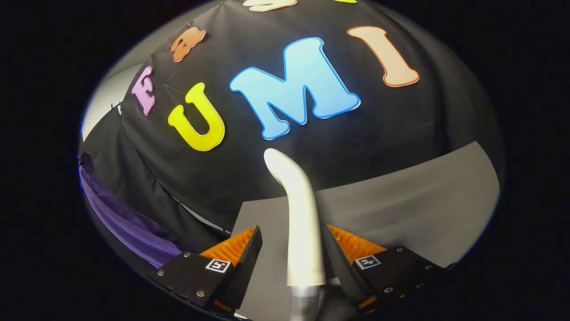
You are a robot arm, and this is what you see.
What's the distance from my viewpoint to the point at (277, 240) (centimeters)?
Its depth is about 18.9 cm.

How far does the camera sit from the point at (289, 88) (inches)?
Somewhere near 14.8 in.

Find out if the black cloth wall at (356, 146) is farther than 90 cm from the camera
No.

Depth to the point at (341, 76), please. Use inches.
I'd say 12.5 in.

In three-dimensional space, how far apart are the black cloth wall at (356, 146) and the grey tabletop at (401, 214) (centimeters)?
Straight line: 36.6 cm.

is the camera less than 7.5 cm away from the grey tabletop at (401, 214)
No.

